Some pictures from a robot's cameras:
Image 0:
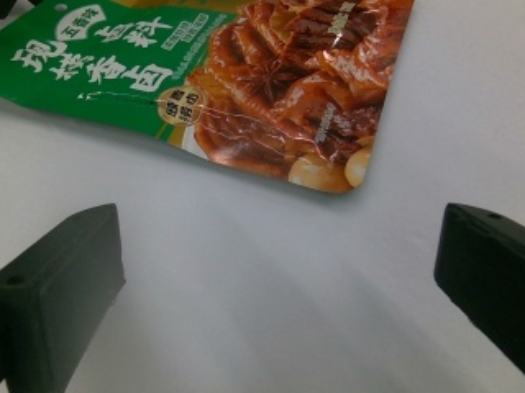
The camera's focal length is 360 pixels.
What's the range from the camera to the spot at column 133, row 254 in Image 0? Looks like 14.4cm.
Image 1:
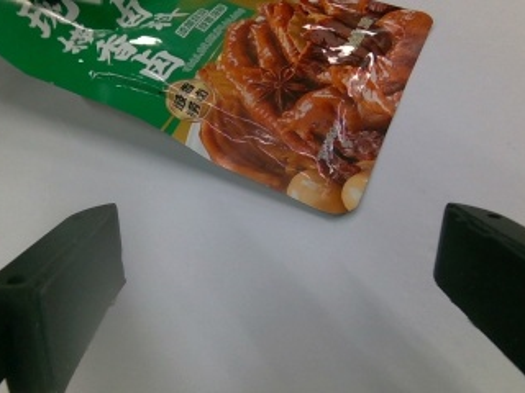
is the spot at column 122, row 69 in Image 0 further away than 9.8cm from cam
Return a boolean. True
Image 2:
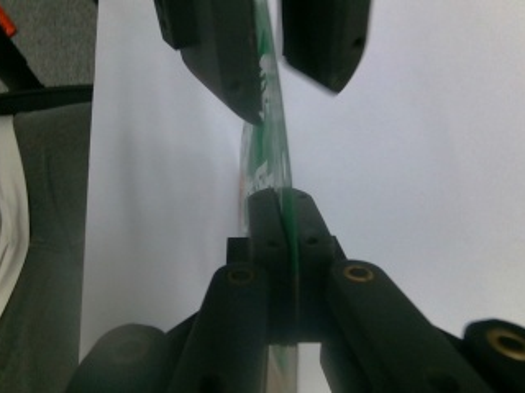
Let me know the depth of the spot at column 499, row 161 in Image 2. It's roughly 32.0cm from the lens.
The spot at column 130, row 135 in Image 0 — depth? That's 17.9cm.
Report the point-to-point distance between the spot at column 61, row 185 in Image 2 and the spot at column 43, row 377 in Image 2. approx 21.7cm
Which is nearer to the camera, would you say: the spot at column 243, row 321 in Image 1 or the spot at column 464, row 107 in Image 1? The spot at column 243, row 321 in Image 1 is closer.
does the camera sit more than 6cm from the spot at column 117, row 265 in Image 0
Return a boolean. True
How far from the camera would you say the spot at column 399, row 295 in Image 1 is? Estimated at 13.2cm.
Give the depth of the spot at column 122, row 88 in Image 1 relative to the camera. Close to 18.1cm.
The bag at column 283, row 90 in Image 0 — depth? I'd estimate 17.4cm.
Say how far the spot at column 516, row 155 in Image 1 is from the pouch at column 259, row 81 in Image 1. About 12.3cm apart.
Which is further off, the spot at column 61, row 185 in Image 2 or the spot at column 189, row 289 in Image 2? Probably the spot at column 61, row 185 in Image 2.
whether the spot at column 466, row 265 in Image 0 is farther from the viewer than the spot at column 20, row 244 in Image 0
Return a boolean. False
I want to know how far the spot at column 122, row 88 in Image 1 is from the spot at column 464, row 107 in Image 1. I'd say 17.3cm.
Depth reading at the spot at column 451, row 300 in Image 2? Approximately 30.0cm.
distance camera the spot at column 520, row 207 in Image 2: 31.3cm or so.
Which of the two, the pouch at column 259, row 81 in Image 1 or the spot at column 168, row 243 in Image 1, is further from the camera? The pouch at column 259, row 81 in Image 1 is the farther one.
